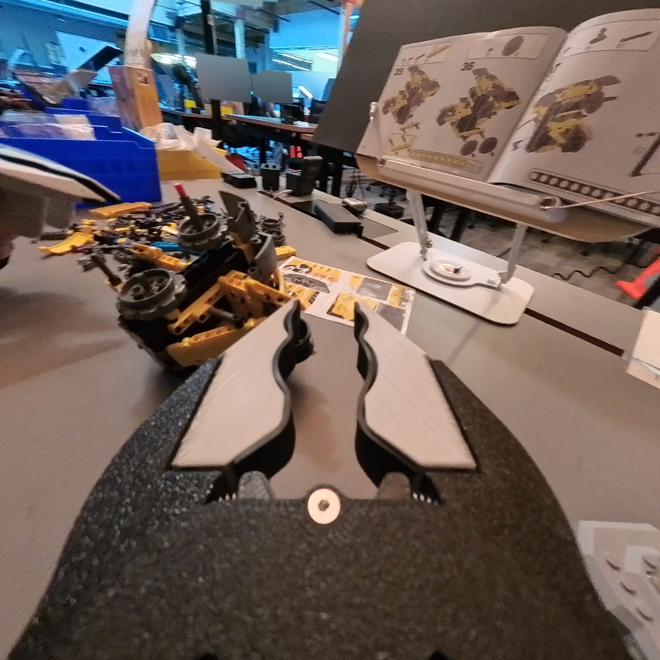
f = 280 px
How far does pixel column 187, row 462 lie from the point of view of this shot, in cm?
Answer: 6.3
Based on this photo, what's the distance between pixel column 318, row 372 and pixel column 187, row 462, in cm?
Answer: 18.8
what is distance of pixel column 95, row 171 to the camera
In cm, please.
Answer: 47.8
What's the distance to pixel column 318, row 372 from the camera position, in cm?
Answer: 25.0
